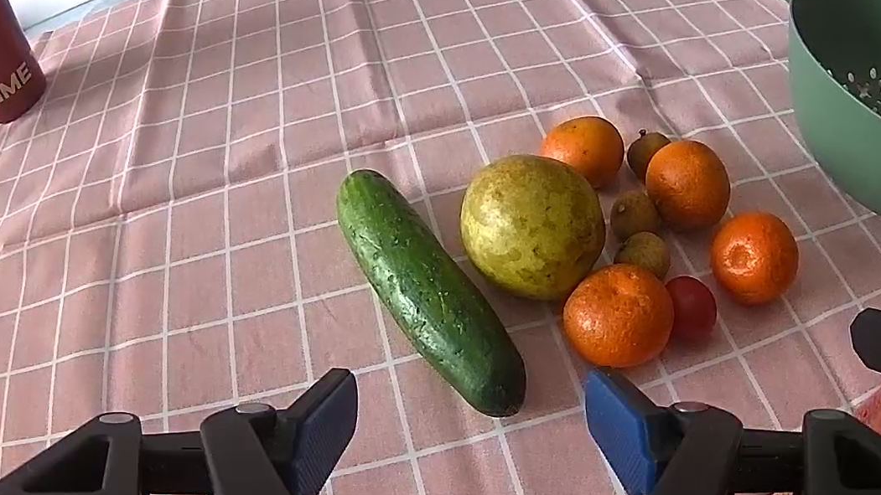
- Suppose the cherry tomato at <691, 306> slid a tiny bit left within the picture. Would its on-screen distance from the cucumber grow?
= no
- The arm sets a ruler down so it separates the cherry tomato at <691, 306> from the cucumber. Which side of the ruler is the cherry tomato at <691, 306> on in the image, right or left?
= right
